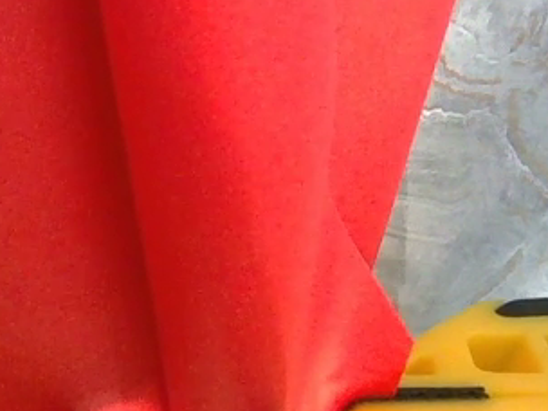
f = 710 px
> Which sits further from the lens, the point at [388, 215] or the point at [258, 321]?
the point at [388, 215]
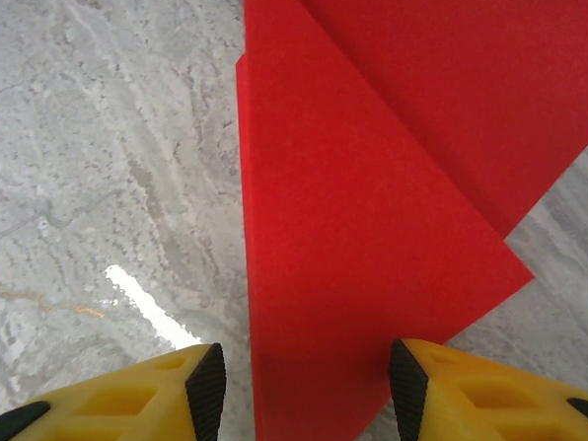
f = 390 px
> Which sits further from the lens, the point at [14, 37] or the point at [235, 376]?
the point at [14, 37]
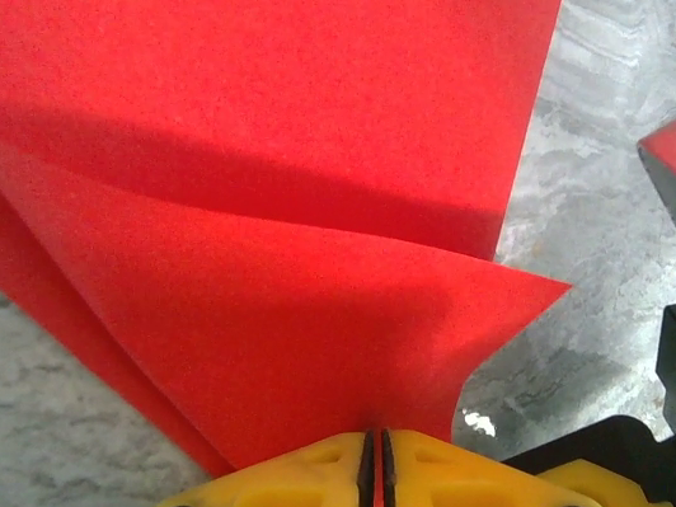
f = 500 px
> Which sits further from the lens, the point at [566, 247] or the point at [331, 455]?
the point at [566, 247]
